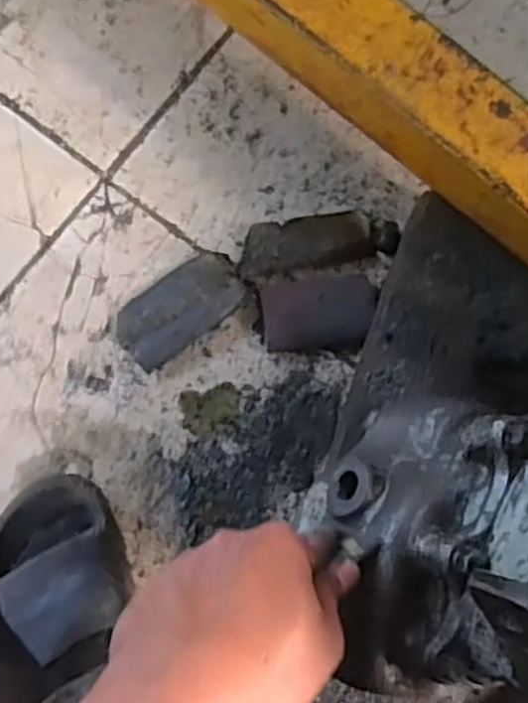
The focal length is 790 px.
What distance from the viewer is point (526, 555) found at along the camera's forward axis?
396 mm

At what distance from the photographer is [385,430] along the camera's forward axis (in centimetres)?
50.4

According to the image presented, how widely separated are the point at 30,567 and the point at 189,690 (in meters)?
0.35

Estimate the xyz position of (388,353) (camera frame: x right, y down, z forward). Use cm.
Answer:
(10.3, 0.3, 64.3)

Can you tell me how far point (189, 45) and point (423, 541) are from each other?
20.12 inches

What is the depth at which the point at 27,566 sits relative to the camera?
625 millimetres

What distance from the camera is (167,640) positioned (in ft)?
1.05

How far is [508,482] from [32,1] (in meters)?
0.59

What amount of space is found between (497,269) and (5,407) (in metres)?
0.43

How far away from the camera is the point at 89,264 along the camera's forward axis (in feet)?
2.31

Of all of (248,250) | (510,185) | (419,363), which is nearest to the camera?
(510,185)

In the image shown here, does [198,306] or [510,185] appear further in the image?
[198,306]

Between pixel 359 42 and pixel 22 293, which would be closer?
pixel 359 42

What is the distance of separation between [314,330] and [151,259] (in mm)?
157

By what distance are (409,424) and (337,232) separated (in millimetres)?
265

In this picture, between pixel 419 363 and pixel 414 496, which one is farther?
pixel 419 363

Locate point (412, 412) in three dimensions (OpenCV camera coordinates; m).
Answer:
(0.097, 0.040, 0.505)

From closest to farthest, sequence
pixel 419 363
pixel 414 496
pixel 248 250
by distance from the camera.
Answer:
pixel 414 496, pixel 419 363, pixel 248 250

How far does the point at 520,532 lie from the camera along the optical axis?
40.7 centimetres

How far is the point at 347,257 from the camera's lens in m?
0.71

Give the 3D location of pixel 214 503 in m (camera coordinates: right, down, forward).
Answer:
(-0.042, 0.132, 0.673)

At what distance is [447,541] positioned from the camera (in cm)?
41.5

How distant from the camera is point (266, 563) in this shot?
354 millimetres
